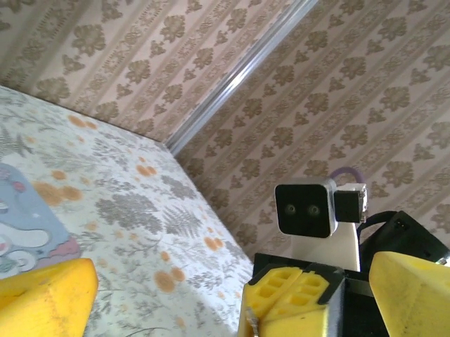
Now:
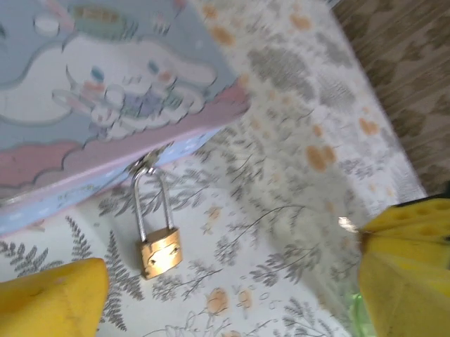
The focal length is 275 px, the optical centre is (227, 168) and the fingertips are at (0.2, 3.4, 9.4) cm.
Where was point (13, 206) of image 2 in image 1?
out of view
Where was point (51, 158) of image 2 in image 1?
out of view
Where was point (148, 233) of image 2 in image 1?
out of view
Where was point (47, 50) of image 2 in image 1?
out of view
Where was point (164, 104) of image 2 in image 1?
out of view
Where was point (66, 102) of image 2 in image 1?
out of view
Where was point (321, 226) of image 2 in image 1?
out of view
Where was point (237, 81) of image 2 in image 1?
[74, 235]
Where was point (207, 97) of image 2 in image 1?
[41, 254]
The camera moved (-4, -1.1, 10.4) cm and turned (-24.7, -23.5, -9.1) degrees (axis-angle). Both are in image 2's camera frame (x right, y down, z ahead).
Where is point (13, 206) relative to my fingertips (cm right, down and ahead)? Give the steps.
Same point in image 1: out of view, so can't triangulate
Depth ≈ 10.3 cm
Right of the camera ≈ -8.2 cm
Down from the camera ≈ 1.4 cm
Offset = (right, down, depth) - fingertips = (-8.2, 1.4, 10.3) - (0.2, 3.4, 9.4) = (-8.4, -2.0, 0.9) cm
Would closing now pinch that exact spot? no
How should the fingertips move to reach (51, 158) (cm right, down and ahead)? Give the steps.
Same point in image 1: out of view, so can't triangulate
Depth ≈ 11.0 cm
Right of the camera = (x - centre x) × depth / focal length = (51 - 227) × 11.0 / 275 = -7.0 cm
Down from the camera = (y - centre y) × depth / focal length = (158 - 168) × 11.0 / 275 = -0.4 cm
Offset = (right, down, depth) - fingertips = (-7.0, -0.4, 11.0) - (0.2, 3.4, 9.4) = (-7.2, -3.8, 1.6) cm
Would closing now pinch that exact spot? no
